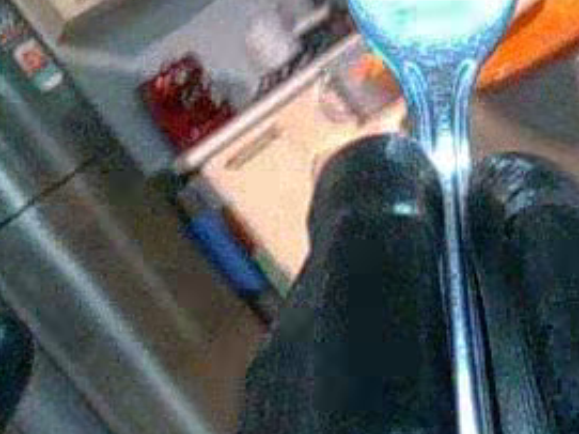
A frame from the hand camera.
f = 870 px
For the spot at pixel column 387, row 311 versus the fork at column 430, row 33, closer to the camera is the spot at pixel column 387, row 311.
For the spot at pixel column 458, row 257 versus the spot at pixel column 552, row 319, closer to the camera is the spot at pixel column 552, row 319.
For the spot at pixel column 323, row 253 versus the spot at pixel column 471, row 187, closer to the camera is the spot at pixel column 323, row 253.
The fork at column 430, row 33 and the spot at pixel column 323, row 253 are 2.1 in apart.
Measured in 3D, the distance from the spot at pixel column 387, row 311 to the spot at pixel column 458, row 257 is 0.9 in.
